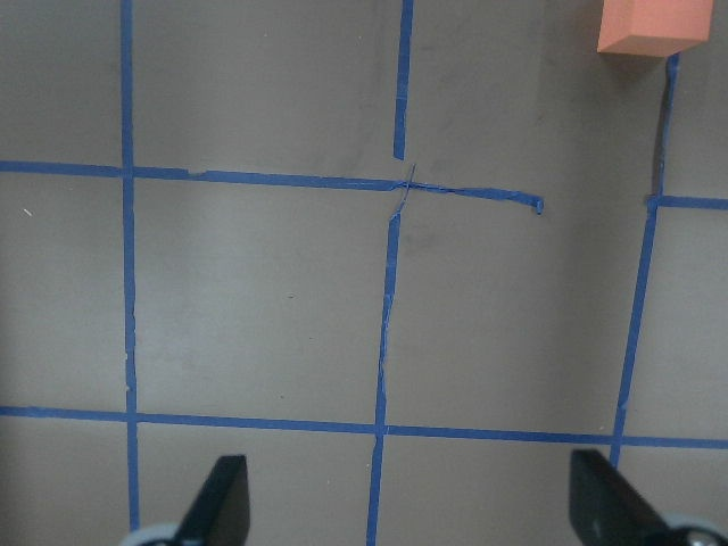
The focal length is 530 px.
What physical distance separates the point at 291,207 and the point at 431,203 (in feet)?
0.421

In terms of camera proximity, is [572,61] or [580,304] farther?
[580,304]

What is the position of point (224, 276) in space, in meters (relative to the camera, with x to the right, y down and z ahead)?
(-0.132, 0.002, 0.495)

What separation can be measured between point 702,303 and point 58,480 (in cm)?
65.5

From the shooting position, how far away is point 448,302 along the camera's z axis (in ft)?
1.640

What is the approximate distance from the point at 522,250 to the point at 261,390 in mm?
283

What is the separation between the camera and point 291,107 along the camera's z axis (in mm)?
469

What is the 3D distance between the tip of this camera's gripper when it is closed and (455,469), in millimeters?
401

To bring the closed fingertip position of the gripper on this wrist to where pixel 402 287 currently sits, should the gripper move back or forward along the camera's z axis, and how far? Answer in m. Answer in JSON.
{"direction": "forward", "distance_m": 0.337}

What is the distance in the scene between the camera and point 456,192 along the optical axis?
1.584 ft

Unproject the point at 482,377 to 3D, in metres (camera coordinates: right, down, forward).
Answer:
(0.114, 0.099, 0.513)

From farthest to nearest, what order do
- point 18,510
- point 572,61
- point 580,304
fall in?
point 18,510
point 580,304
point 572,61

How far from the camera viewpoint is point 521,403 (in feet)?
1.698

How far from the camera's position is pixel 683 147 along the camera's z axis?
0.477m

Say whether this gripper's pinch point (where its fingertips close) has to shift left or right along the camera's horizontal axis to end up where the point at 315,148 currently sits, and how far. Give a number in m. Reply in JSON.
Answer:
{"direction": "left", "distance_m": 0.057}

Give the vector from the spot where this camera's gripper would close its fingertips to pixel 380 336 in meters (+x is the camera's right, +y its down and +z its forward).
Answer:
(0.002, 0.001, 0.345)

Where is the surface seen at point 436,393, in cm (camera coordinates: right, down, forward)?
(6.9, 11.5, 51.5)

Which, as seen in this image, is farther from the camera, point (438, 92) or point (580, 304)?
point (580, 304)

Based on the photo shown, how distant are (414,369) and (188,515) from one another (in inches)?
16.05

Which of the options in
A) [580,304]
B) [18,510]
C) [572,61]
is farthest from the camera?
[18,510]

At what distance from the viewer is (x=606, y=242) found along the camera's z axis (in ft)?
1.611

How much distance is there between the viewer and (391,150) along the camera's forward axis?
0.476 m

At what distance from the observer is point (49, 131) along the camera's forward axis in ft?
1.546

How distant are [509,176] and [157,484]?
1.494 ft

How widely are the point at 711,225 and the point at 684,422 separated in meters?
0.195

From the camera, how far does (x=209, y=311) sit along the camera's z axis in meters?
0.500
